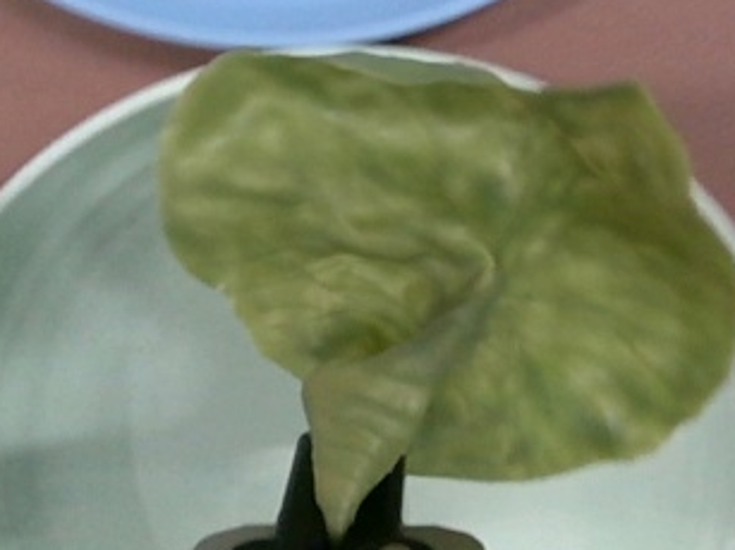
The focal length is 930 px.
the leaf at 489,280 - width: 0.077 m
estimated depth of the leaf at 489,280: 0.141 m
